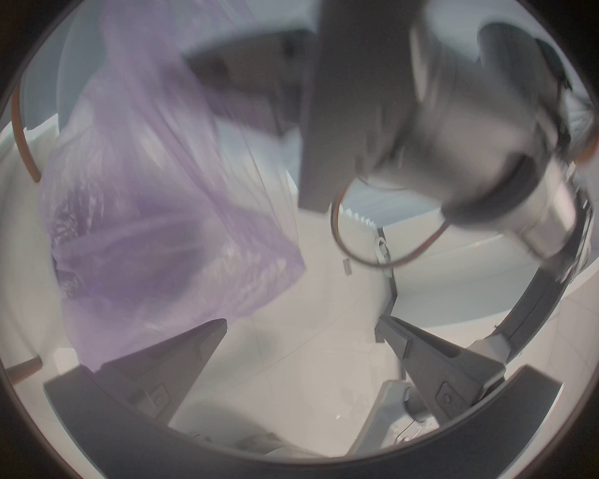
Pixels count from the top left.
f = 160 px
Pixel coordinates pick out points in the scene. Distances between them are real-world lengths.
Between the spot at (x=424, y=237) and the spot at (x=251, y=291), how far is it? Approximately 198.1 cm
Between the spot at (x=229, y=290) and the spot at (x=278, y=296), how far is it? Approximately 18.5 cm
Between the spot at (x=241, y=301) and the spot at (x=231, y=305), how far is it? Approximately 3.3 cm
What's the distance to the spot at (x=276, y=291) from the camera position? Approximately 57.0 cm
Seen from the camera, which is farther off, the spot at (x=231, y=305) or the spot at (x=424, y=237)? The spot at (x=424, y=237)
Which object, the spot at (x=229, y=290) or the spot at (x=278, y=296), has more distance to the camera? The spot at (x=278, y=296)
